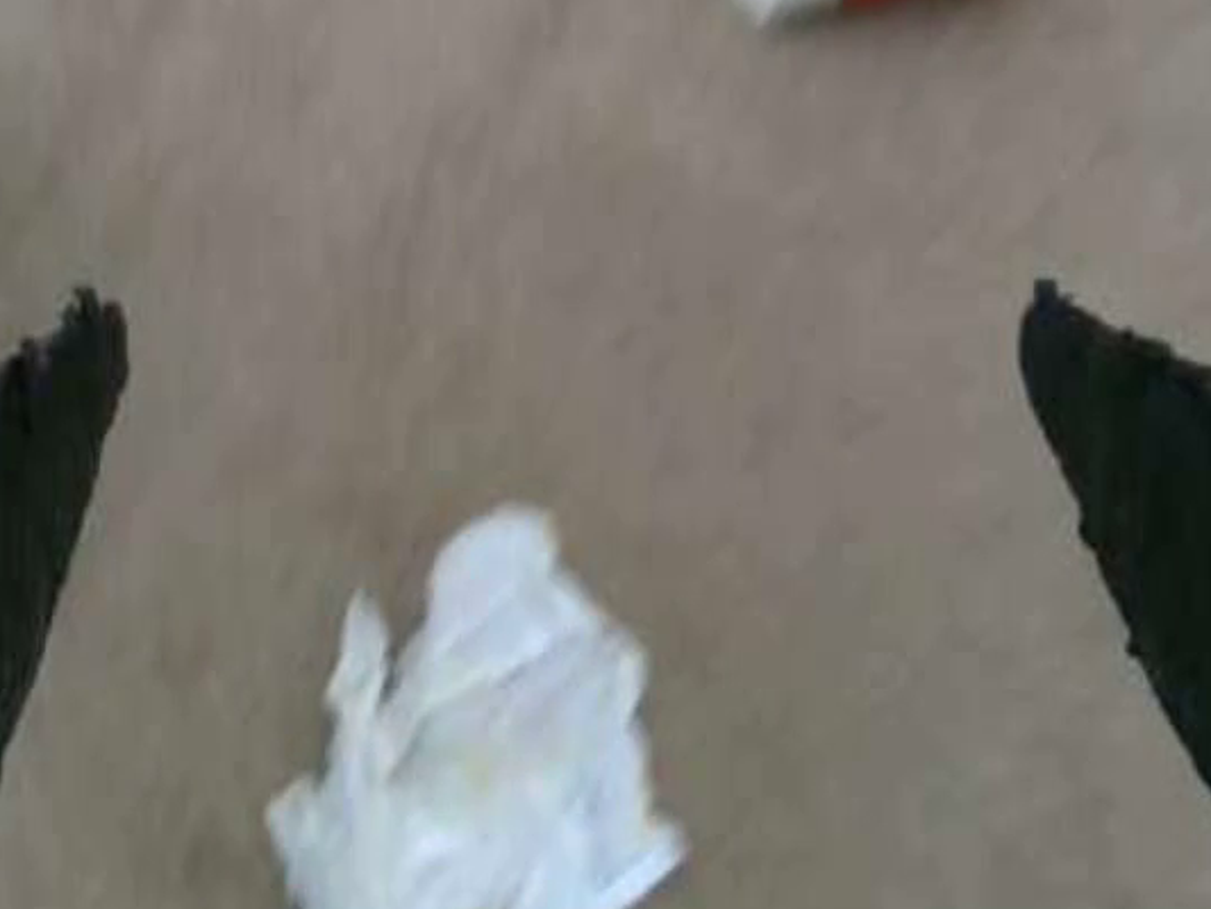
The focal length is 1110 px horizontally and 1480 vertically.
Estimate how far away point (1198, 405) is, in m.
0.10
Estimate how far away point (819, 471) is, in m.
0.34
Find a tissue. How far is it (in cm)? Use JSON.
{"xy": [466, 778], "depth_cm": 30.6}
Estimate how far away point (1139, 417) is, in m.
0.11
